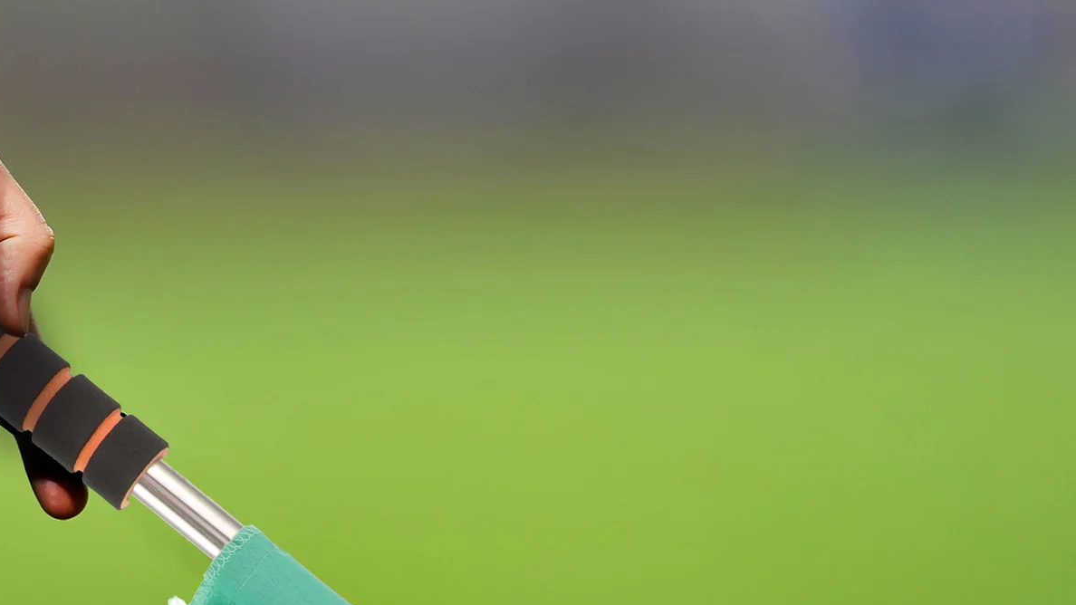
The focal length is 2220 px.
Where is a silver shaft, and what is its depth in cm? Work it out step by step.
Position in the image: (185, 508)
Opposite edges: (143, 476), (227, 542)
Span in the image = √((227 - 143)² + (542 - 476)²) = 107 px
Real span ≈ 3.2 cm
Depth = focal length × real span / span in the image = 2220 × 3.2 / 107 = 66.4 cm
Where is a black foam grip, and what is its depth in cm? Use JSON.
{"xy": [13, 366], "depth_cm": 68.7}
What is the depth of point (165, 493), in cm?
66.5
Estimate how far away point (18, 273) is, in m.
0.771
